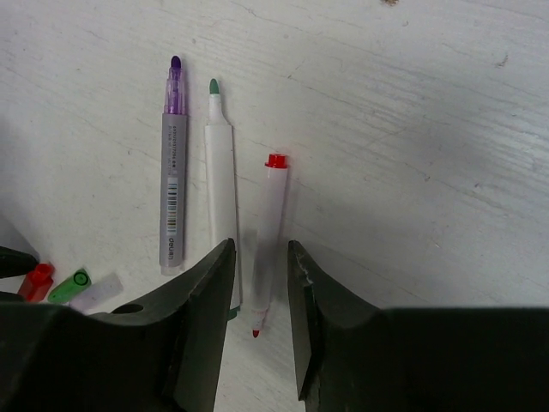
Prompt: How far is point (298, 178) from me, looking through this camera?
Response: 5.7 in.

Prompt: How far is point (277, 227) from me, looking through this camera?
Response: 6.0 in.

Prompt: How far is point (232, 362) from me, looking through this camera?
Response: 7.0 in.

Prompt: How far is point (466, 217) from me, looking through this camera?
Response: 4.8 in.

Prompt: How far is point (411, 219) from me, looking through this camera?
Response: 5.1 in.

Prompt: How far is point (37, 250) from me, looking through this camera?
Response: 9.1 in.

